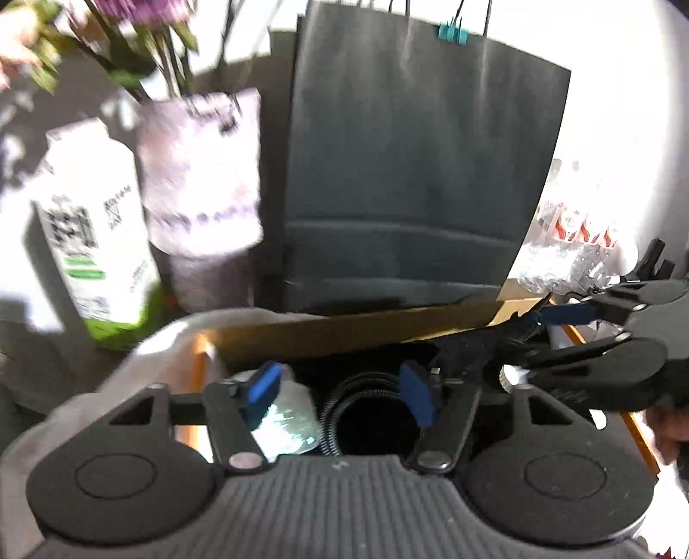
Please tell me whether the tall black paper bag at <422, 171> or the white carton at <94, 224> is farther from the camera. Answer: tall black paper bag
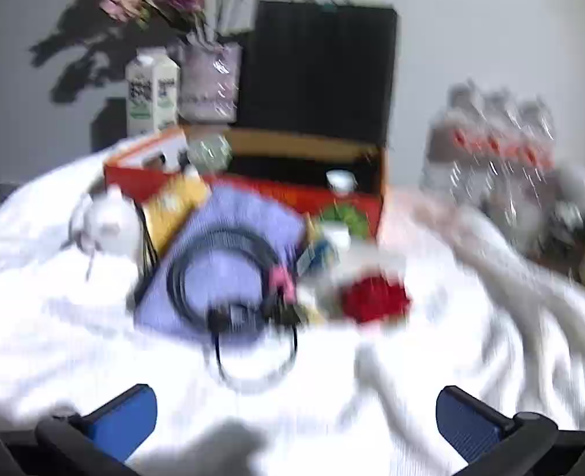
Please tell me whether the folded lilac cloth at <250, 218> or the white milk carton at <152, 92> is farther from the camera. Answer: white milk carton
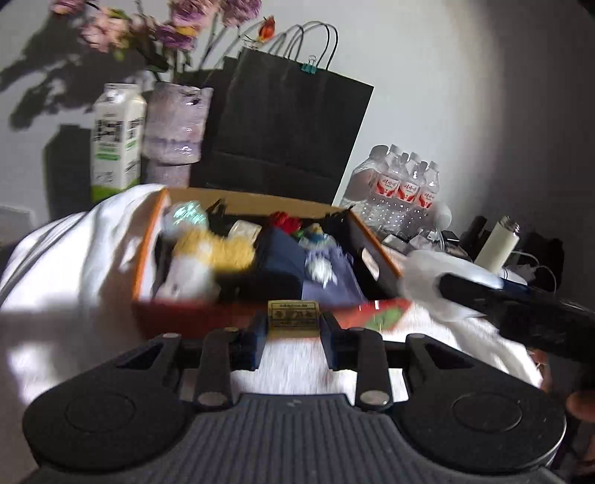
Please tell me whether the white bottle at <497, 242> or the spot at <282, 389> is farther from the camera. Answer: white bottle at <497, 242>
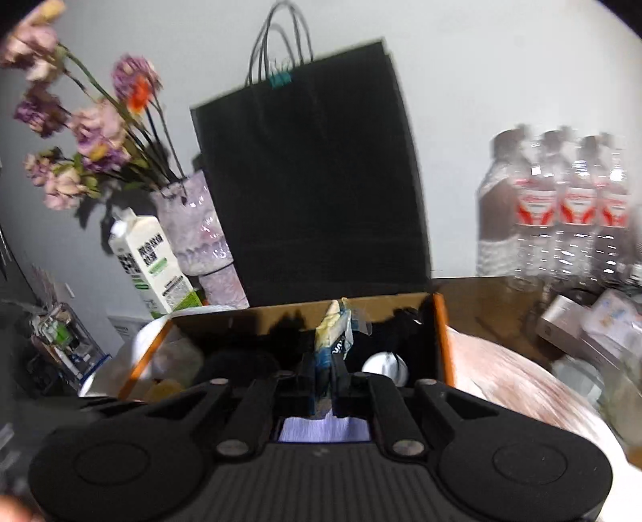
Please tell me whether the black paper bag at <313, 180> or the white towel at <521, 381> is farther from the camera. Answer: black paper bag
